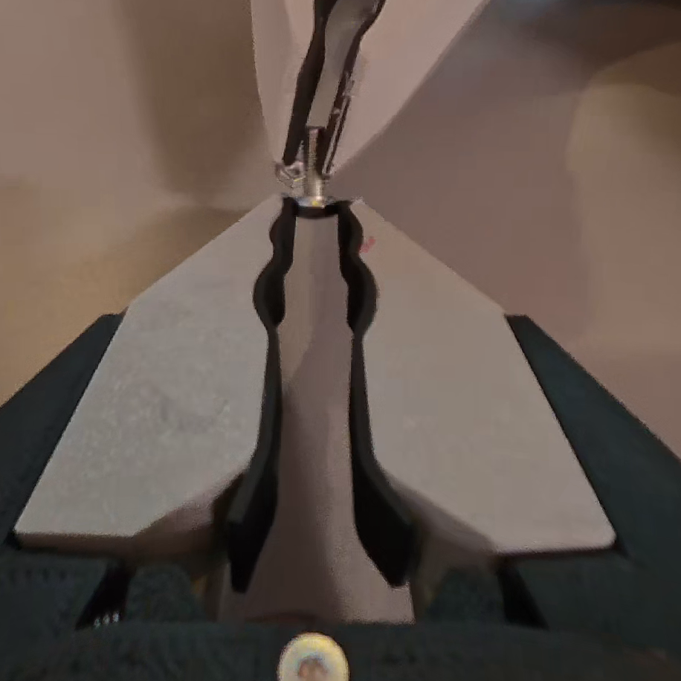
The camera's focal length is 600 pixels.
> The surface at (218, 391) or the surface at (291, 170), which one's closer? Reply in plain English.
The surface at (218, 391).
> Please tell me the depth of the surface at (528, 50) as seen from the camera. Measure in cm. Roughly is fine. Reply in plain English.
Close to 26cm.
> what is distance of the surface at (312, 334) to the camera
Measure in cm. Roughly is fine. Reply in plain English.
The camera is 20cm from the surface at (312, 334).
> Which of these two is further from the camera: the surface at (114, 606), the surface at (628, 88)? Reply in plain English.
That would be the surface at (628, 88).
